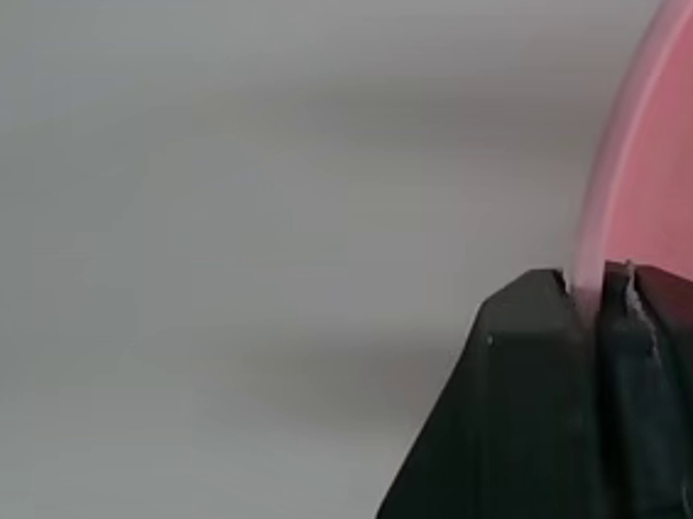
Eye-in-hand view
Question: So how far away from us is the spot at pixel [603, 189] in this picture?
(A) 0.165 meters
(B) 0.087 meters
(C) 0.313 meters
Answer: (B) 0.087 meters

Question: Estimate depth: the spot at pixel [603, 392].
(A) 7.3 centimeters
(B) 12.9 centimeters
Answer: (A) 7.3 centimeters

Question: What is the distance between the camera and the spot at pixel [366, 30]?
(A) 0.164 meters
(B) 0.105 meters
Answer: (A) 0.164 meters

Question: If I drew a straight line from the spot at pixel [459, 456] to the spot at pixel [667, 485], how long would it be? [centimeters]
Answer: 1.4 centimeters

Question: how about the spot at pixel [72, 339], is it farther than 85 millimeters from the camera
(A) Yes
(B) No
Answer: (A) Yes

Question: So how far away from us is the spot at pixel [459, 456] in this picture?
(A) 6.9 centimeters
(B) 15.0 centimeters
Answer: (A) 6.9 centimeters

